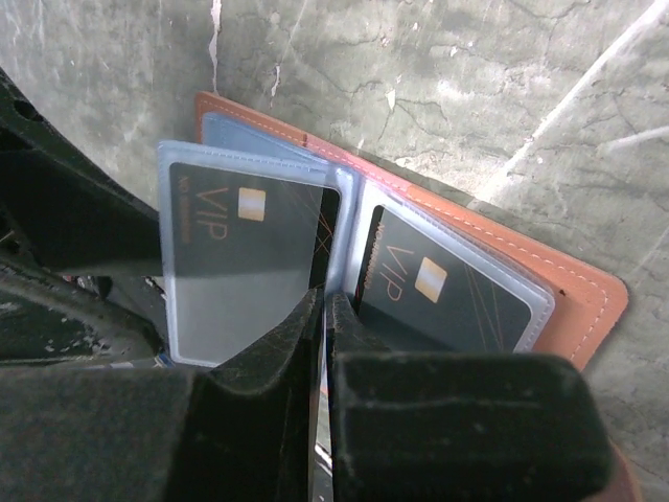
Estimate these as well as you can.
1. Which side of the fingers is the black credit card at (421, 298) on, and how far over in millimetres? Roughly is fine.
Something like 25 mm right.
